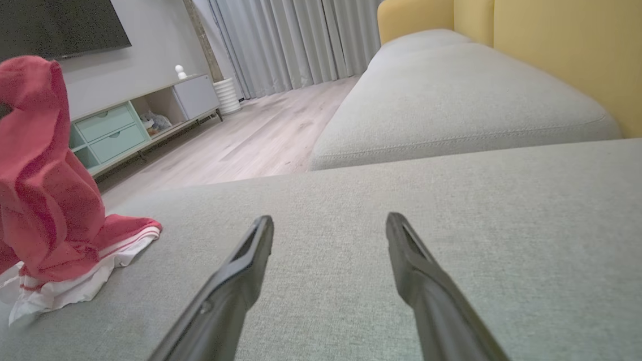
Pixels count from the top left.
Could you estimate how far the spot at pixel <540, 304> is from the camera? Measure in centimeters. Around 15 centimeters.
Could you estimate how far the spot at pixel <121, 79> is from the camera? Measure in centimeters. Around 243 centimeters.
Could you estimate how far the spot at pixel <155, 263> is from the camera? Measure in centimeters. Around 29 centimeters.
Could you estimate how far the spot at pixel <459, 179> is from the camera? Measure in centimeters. Around 28 centimeters.
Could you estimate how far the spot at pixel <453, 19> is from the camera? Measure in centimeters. Around 226 centimeters.
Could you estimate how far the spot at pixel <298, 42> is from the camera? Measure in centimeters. Around 353 centimeters.
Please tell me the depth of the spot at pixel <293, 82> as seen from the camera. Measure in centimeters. Around 377 centimeters.
